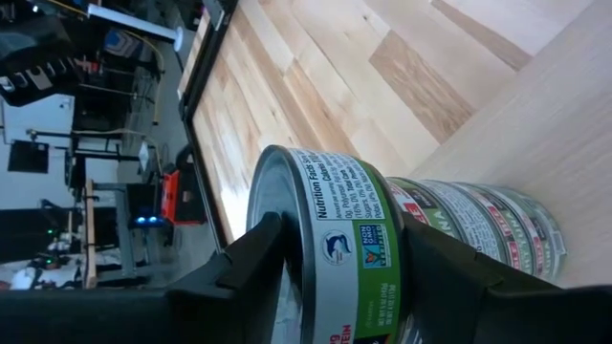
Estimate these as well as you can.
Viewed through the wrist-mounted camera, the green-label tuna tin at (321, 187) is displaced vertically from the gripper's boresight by 20 mm up.
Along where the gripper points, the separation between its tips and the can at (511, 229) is 46 mm.
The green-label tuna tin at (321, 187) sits 93 mm from the camera.
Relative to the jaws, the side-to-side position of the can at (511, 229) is 96 mm right.
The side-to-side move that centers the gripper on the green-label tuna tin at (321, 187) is 6 mm left.
